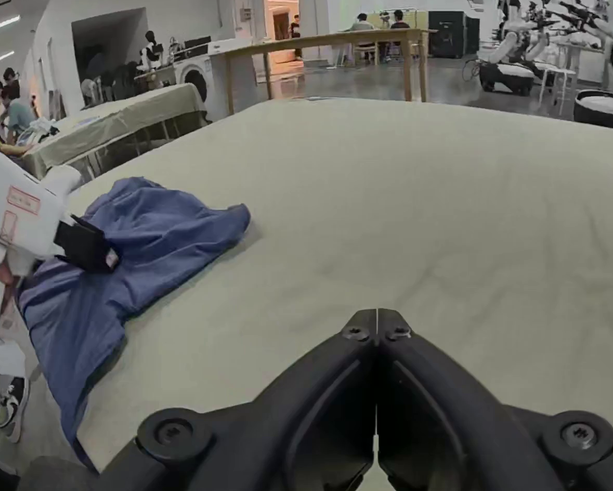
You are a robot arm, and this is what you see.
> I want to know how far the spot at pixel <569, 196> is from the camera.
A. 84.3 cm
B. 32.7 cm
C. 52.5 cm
B
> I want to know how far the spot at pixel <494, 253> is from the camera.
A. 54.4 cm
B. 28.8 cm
B
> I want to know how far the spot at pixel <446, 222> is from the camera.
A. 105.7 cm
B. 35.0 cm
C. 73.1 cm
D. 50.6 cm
B
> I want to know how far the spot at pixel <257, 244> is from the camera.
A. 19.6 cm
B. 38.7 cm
B
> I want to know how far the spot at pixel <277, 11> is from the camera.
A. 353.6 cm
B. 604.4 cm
B
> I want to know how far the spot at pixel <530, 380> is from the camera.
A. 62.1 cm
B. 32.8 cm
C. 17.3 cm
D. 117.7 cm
C
